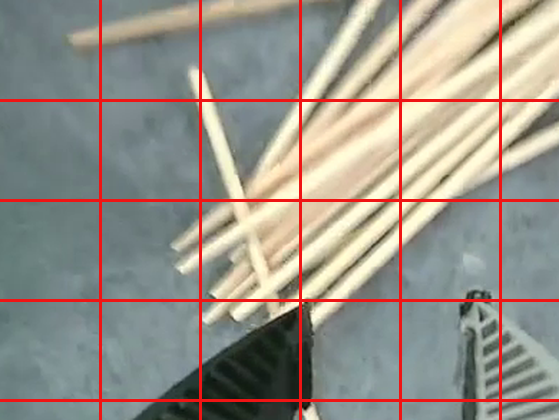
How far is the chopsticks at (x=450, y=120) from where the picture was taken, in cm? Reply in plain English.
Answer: The depth of the chopsticks at (x=450, y=120) is 23 cm.
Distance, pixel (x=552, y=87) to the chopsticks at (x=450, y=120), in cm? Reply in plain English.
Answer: Pixel (x=552, y=87) and the chopsticks at (x=450, y=120) are 4 cm apart.
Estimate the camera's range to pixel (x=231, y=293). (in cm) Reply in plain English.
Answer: The distance from the camera to pixel (x=231, y=293) is 26 cm.
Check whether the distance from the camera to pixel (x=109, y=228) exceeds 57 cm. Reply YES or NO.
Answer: NO
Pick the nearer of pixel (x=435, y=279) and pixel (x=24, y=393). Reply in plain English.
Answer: Measured from the camera, the closer of pixel (x=435, y=279) and pixel (x=24, y=393) is pixel (x=435, y=279).
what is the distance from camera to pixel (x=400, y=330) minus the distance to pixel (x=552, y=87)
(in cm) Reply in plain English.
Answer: Pixel (x=400, y=330) sits deeper in the scene than pixel (x=552, y=87), by 3 cm.
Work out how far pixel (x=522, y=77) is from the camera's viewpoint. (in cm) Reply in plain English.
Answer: Pixel (x=522, y=77) sits 22 cm from the camera.
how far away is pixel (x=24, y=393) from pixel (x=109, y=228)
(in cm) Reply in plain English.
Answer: The vector from pixel (x=109, y=228) to pixel (x=24, y=393) has a length of 9 cm.
